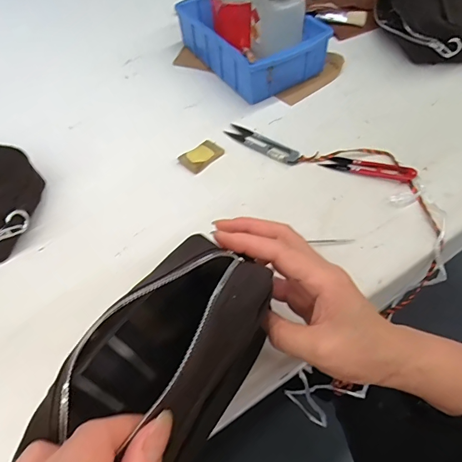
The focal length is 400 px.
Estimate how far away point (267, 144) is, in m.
0.476
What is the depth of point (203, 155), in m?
0.467
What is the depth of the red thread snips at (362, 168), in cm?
44.3
